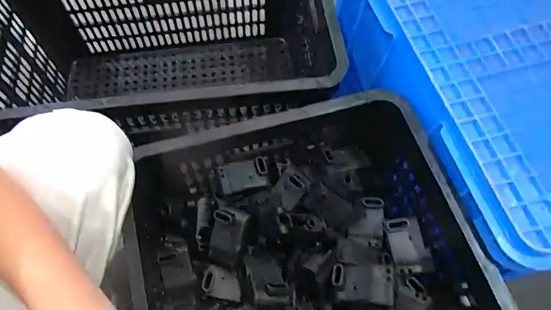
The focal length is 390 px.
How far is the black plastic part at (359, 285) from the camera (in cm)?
45.4
